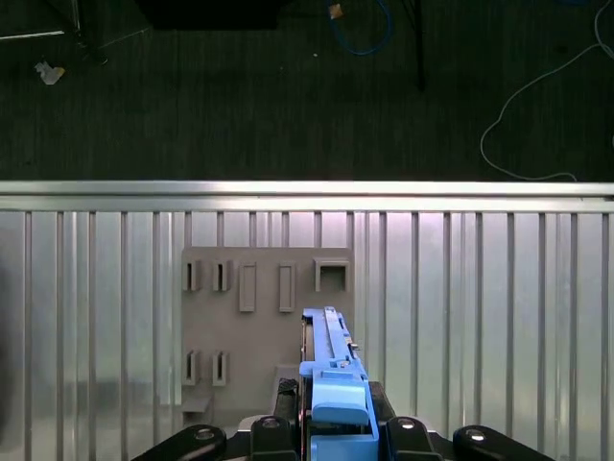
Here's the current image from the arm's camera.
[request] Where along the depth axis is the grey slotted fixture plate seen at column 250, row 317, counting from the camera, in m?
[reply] 0.455 meters
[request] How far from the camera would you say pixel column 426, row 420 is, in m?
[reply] 0.469 meters
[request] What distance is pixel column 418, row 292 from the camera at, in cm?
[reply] 46.6 centimeters
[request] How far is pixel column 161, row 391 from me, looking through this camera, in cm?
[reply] 46.5 centimeters
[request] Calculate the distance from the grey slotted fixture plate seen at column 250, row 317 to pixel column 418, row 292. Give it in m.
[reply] 0.207 meters
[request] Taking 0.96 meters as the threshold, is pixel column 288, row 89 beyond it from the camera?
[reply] yes
